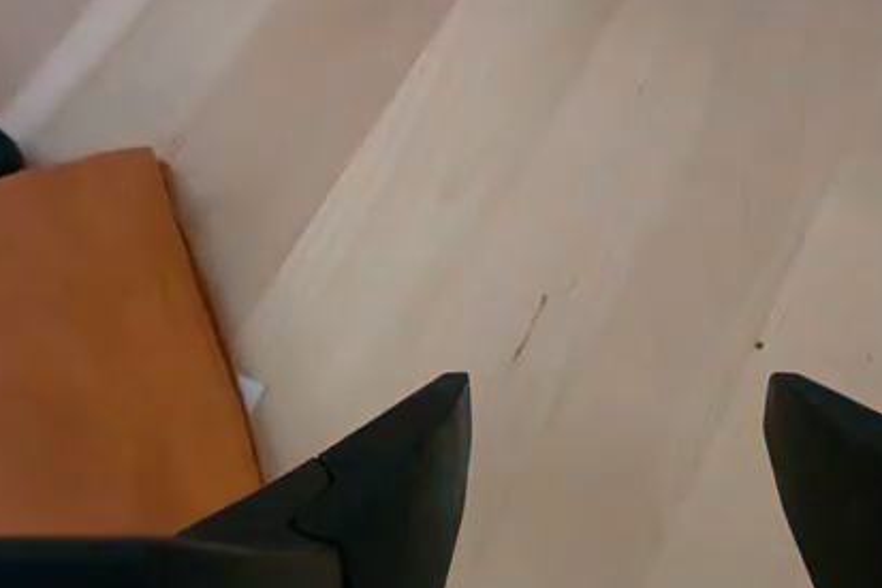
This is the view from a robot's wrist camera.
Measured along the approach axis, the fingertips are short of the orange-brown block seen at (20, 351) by 7 centimeters.
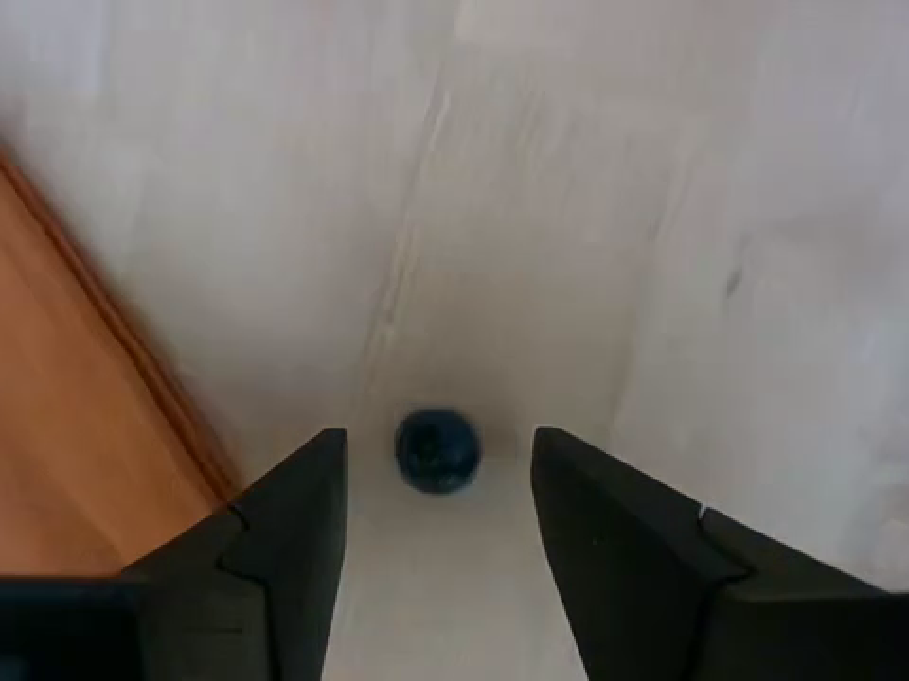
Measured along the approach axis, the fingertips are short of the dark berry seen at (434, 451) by 1 centimeter.
